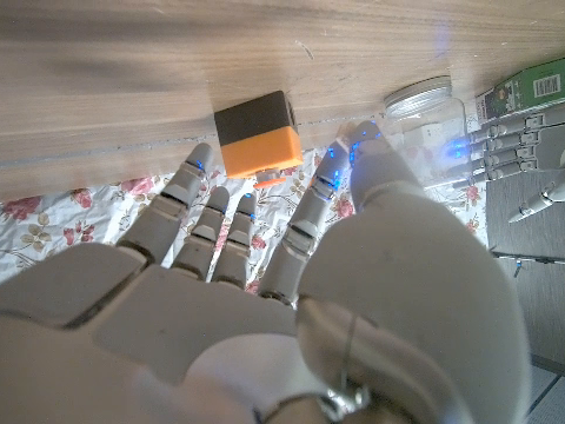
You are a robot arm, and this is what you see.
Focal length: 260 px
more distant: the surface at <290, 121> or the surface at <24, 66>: the surface at <290, 121>
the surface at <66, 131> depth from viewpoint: 22.2 centimetres
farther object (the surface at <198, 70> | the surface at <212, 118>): the surface at <212, 118>
